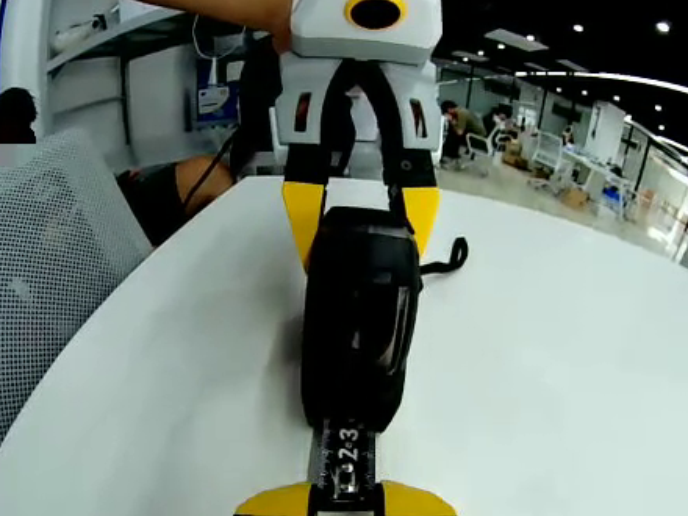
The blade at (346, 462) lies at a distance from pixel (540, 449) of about 4.1 inches.
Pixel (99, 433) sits 4.7 inches from the camera.
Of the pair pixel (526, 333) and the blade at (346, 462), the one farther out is pixel (526, 333).
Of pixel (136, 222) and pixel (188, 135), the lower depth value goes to pixel (136, 222).
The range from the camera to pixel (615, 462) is 4.4 inches.
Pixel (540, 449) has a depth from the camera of 5.0 inches.
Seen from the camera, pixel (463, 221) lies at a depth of 15.3 inches.
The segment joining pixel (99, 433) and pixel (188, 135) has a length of 104.0 inches.
